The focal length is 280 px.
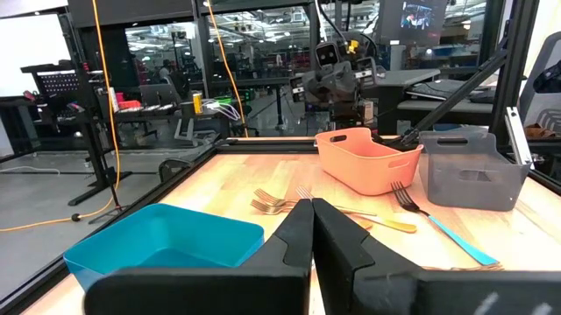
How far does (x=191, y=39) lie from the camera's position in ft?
11.433

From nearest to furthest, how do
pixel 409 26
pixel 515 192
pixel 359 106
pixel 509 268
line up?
pixel 509 268 < pixel 515 192 < pixel 359 106 < pixel 409 26

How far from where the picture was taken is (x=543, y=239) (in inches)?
14.60

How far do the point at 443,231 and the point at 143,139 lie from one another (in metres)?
3.940

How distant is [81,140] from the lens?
3.731m

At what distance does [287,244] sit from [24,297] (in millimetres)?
411

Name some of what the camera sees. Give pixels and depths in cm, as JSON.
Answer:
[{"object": "blue container", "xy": [166, 241], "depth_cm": 40.1}]

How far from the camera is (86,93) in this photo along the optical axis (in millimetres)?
2027

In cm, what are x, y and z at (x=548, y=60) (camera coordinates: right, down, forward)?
(97.2, -36.6, 103.1)

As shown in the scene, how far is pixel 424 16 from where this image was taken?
3.617ft

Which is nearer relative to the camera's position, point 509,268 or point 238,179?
point 509,268

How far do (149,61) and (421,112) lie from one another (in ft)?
11.747

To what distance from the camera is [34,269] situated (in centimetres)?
167.3

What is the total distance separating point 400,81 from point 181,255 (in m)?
0.967

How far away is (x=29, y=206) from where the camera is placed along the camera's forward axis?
8.221ft

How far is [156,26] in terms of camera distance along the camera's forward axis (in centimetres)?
348.2

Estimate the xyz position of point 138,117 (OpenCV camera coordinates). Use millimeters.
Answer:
(-1082, -319, 2106)

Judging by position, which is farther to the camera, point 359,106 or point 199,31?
point 199,31
